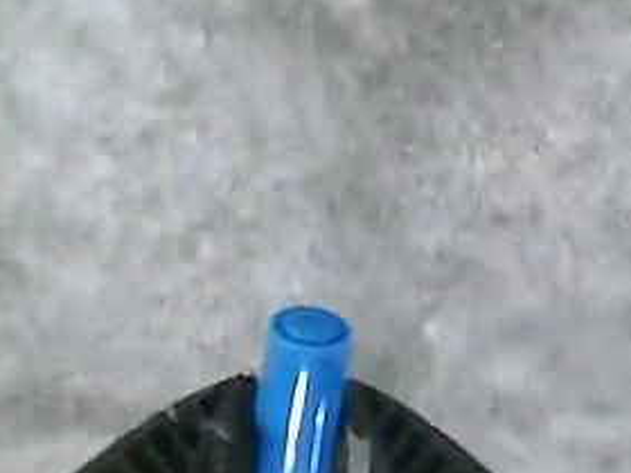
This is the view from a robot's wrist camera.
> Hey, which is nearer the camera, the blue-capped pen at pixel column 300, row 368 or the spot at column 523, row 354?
the blue-capped pen at pixel column 300, row 368
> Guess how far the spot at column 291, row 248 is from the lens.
around 16.4 cm
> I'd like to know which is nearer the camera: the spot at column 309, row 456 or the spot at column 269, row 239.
the spot at column 309, row 456
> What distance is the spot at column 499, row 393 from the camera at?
around 17.2 cm
